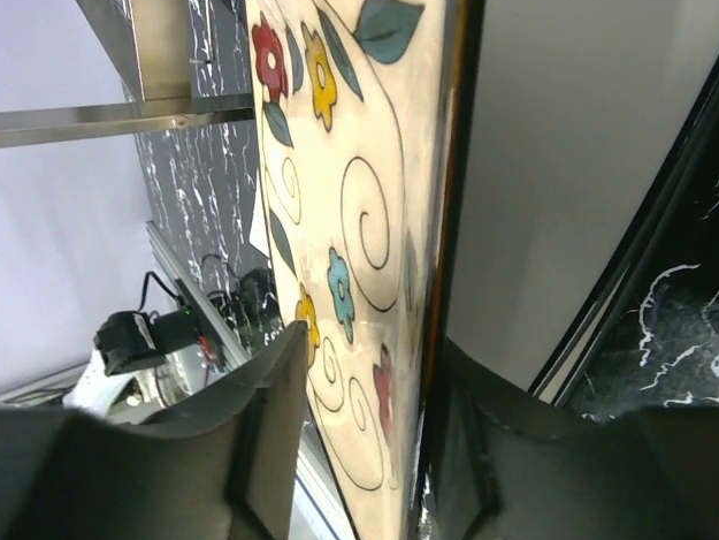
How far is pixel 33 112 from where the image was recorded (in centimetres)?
24.8

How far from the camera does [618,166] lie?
0.136 meters

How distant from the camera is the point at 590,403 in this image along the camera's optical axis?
17.0 centimetres

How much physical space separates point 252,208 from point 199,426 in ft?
1.160

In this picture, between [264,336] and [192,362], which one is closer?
[264,336]

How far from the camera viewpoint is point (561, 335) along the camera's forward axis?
17.2cm

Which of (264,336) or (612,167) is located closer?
(612,167)

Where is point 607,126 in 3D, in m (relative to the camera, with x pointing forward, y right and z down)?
(0.135, 0.076, -0.044)

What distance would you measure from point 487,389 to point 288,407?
44 mm

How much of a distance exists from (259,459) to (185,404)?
0.018 m

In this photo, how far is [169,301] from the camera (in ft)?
3.016

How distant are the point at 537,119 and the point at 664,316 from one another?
7.6 centimetres

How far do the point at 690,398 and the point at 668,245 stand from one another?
50 mm

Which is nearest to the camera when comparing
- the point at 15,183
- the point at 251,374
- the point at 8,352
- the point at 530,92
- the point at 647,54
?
the point at 251,374

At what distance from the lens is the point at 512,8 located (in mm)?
149

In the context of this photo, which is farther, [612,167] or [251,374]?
[612,167]

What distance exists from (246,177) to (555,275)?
0.296 metres

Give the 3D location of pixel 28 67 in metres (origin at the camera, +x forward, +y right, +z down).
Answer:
(0.706, -0.517, -0.316)

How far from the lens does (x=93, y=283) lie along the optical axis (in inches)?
36.66

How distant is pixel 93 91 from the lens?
0.770 meters

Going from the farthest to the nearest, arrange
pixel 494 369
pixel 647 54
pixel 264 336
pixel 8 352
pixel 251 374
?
pixel 8 352 > pixel 264 336 > pixel 494 369 > pixel 647 54 > pixel 251 374

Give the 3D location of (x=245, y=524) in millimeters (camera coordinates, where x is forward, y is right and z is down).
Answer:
(71, -18, 40)

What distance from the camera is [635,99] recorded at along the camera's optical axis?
0.127m
